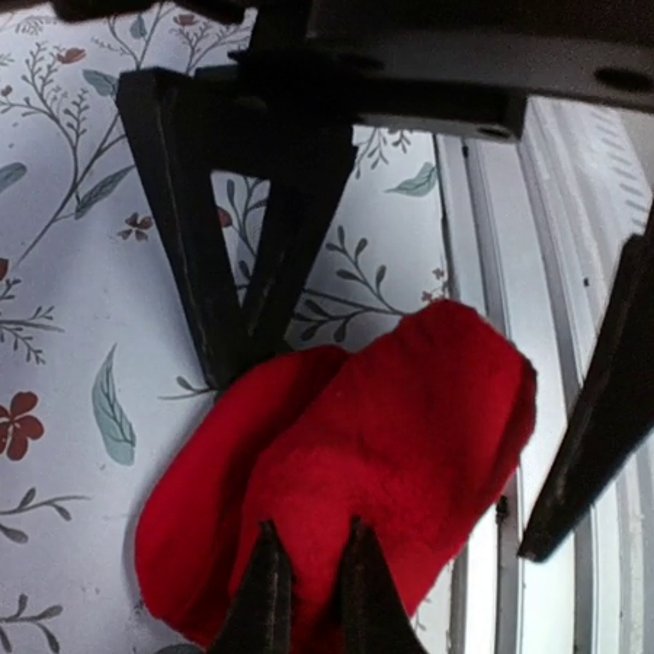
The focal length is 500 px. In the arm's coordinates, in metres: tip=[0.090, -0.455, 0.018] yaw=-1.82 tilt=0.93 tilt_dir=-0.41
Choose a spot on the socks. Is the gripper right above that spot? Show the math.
Socks: pixel (364, 451)
Going straight down, the gripper lands at: (298, 546)
Error right in the picture: about 0.005 m
Error up in the picture: about 0.019 m
Picture right, in the arm's axes = (cos(yaw), sin(yaw)) = (cos(-1.82), sin(-1.82)) = (-0.247, -0.969)
Picture up, in the arm's axes = (-sin(yaw), cos(yaw)) = (0.969, -0.247)
Move = error right * picture right + error up * picture up = 0.005 * (-0.247, -0.969) + 0.019 * (0.969, -0.247) = (0.017, -0.010) m
Goal = tip + move = (0.090, -0.455) + (0.017, -0.010) = (0.107, -0.465) m
Distance to move = sqrt(0.017^2 + (-0.010)^2) = 0.01972 m
Lined up (within 0.02 m)? 0.01972 < 0.02, so yes
